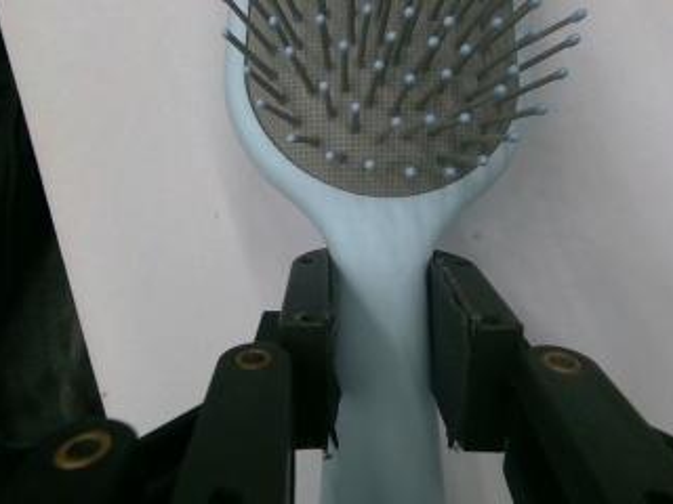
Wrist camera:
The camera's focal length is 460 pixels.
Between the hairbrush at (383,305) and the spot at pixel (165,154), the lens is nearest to the hairbrush at (383,305).
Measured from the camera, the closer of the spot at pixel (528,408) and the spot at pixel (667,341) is the spot at pixel (528,408).
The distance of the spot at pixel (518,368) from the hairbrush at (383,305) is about 2.6 centimeters.
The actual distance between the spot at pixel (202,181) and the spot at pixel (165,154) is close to 1.6 centimeters.
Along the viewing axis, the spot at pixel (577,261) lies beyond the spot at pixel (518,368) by 5.8 centimeters.
